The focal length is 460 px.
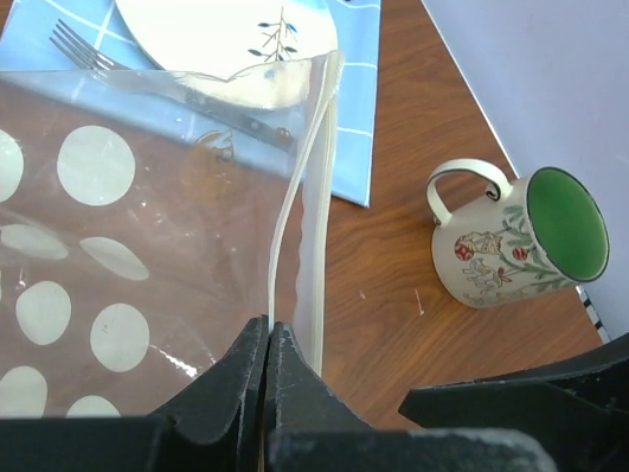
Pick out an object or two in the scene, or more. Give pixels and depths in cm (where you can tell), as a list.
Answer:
- zipper (320, 205)
- bag (52, 265): 32.7 cm

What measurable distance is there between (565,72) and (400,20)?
0.645ft

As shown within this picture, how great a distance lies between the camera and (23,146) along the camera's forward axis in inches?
13.02

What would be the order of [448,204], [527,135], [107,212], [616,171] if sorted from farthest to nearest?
[527,135] > [616,171] > [448,204] > [107,212]

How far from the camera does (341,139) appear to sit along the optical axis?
1.425 ft

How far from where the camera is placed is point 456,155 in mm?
519

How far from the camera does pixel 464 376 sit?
1.394 feet

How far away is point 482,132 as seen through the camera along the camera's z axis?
21.88 inches

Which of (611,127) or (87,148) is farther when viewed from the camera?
(611,127)

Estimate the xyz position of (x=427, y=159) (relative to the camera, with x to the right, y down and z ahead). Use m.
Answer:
(0.118, -0.080, 0.494)

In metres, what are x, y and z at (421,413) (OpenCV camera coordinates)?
(0.049, 0.081, 0.210)

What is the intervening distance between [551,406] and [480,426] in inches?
1.21

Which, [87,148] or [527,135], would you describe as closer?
[87,148]

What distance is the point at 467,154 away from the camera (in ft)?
1.736

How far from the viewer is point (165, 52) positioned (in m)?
0.367

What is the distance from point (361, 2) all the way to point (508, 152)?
0.271 m

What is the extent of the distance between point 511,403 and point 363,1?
0.456 m

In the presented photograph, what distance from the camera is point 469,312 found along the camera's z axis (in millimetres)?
454
